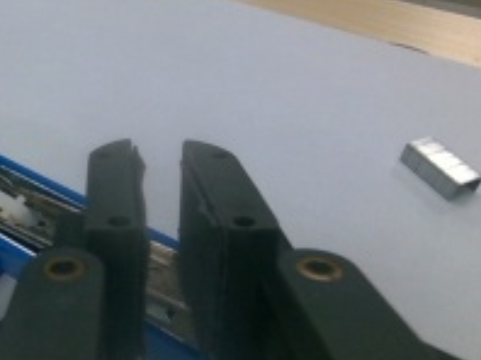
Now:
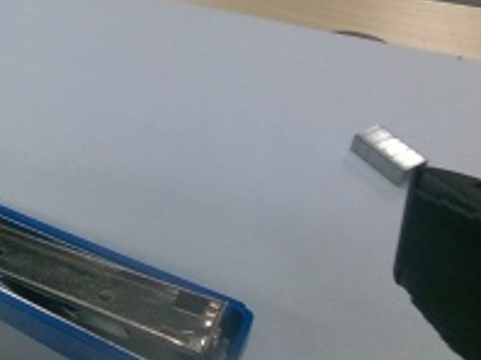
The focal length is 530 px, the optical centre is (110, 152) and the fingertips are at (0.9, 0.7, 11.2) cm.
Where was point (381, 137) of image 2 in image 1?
[433, 149]
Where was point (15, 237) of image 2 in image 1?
[57, 208]
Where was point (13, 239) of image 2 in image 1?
[54, 210]
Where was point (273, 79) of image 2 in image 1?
[321, 82]
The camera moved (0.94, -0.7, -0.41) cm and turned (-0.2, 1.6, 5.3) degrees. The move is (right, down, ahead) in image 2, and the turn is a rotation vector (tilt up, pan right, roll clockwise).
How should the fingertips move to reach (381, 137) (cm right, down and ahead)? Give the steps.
In image 1: (433, 149)
Lens distortion: small
Corrected for the turn = (433, 149) rotated by (0.2, -1.6, -5.3) degrees = (411, 119)
Shift in x = 411 − 381 = 30 px
Pixels from centre = 411 − 110 = 301 px
Depth = (focal length × move right − pixels from centre × move ahead) ÷ shift = (530 × 0.94 − 301 × (-0.41)) ÷ 30 = (498.2 − (-123.41)) ÷ 30 = 621.61 ÷ 30 = 20.7 cm
Right of the camera = (x − centre x) × depth ÷ focal length = (381 − 110) × 20.7 ÷ 530 = 10.6 cm
Down from the camera = (y − centre y) × depth ÷ focal length = (137 − 152) × 20.7 ÷ 530 = -0.6 cm
From the fingertips = (right, down, depth) − fingertips = (10.6, -0.6, 20.7) − (0.9, 0.7, 11.2) = (9.7, -1.3, 9.5) cm
Between the fingers? no
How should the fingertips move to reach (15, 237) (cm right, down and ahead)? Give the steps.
In image 1: (57, 208)
Lens distortion: small
Corrected for the turn = (57, 208) rotated by (0.2, -1.6, -5.3) degrees = (47, 212)
Shift in x = 47 − 15 = 32 px
Pixels from centre = 47 − 110 = -63 px
Depth = (focal length × move right − pixels from centre × move ahead) ÷ shift = (530 × 0.94 − (-63) × (-0.41)) ÷ 32 = (498.2 − 25.83) ÷ 32 = 472.37 ÷ 32 = 14.8 cm
Right of the camera = (x − centre x) × depth ÷ focal length = (15 − 110) × 14.8 ÷ 530 = -2.7 cm
Down from the camera = (y − centre y) × depth ÷ focal length = (237 − 152) × 14.8 ÷ 530 = 2.4 cm
From the fingertips = (right, down, depth) − fingertips = (-2.7, 2.4, 14.8) − (0.9, 0.7, 11.2) = (-3.6, 1.7, 3.6) cm
Between the fingers? no
